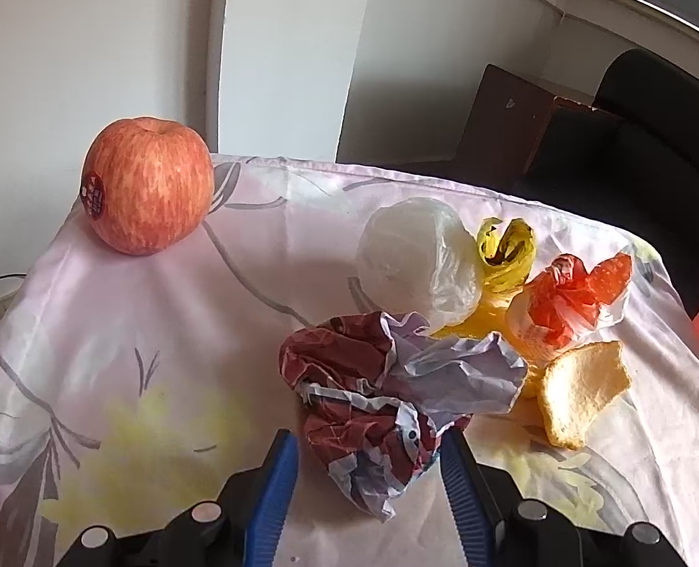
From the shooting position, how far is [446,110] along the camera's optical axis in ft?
4.076

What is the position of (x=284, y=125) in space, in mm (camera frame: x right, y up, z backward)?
(-131, 320, -737)

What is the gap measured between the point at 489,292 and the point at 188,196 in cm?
16.2

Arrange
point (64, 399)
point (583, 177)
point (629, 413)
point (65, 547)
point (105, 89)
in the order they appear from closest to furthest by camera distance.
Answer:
point (65, 547)
point (64, 399)
point (629, 413)
point (105, 89)
point (583, 177)

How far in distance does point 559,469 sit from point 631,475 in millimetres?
53

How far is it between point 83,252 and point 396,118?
1.139m

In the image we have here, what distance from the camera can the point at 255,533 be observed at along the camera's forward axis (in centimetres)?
6.8

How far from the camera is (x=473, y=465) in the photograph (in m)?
0.089

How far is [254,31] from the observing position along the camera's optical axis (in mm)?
566

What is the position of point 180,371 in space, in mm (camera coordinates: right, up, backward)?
(-76, -37, -161)

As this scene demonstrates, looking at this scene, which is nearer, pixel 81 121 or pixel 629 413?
pixel 629 413

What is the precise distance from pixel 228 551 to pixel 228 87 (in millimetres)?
719

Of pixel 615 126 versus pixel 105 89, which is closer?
pixel 105 89

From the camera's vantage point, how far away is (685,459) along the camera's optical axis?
0.526ft

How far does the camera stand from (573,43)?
1.136 meters

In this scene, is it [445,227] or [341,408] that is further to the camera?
[445,227]

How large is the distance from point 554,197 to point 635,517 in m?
0.708

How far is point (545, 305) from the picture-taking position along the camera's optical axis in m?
0.161

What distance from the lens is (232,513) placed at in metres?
0.073

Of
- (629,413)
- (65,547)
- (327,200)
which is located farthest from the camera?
(327,200)

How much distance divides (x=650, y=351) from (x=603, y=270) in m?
0.123

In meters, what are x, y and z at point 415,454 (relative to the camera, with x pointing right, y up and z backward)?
(0.022, -0.056, -0.119)

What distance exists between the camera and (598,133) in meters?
0.826
